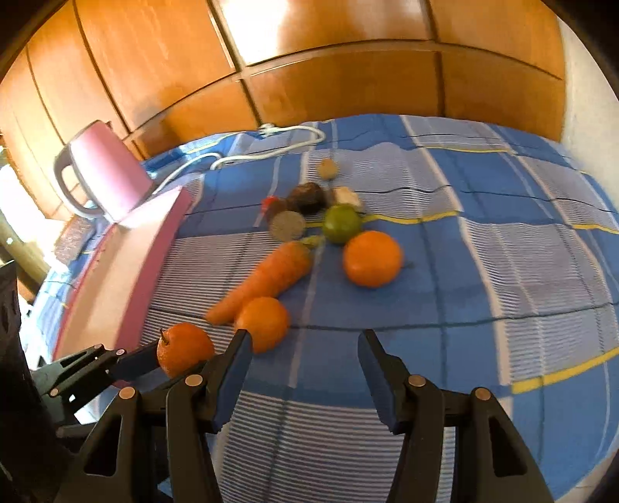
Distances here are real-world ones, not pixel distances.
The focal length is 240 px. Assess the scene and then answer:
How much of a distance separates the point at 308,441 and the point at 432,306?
0.116m

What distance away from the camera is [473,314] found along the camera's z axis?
0.125 metres

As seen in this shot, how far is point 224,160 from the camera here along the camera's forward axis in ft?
1.104

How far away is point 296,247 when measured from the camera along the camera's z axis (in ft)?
0.585

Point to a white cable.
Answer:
(279, 152)

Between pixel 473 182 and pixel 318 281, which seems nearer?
pixel 318 281

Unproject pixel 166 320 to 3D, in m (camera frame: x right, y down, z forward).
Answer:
(-0.130, 0.048, 0.196)

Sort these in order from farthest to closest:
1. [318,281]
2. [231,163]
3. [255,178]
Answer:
1. [231,163]
2. [255,178]
3. [318,281]

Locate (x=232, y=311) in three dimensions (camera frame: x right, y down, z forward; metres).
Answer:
(-0.054, 0.031, 0.171)

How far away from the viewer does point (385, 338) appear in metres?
0.138

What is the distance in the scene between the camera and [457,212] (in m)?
0.183

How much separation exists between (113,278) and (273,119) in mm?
430

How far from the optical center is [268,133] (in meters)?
0.437

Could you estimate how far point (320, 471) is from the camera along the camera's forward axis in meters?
0.097

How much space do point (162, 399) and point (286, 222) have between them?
0.173 m

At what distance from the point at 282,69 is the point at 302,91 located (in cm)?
6.4

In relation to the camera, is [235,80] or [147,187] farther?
[147,187]

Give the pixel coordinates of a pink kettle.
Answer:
[105, 174]

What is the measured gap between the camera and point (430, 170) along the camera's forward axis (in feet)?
0.768
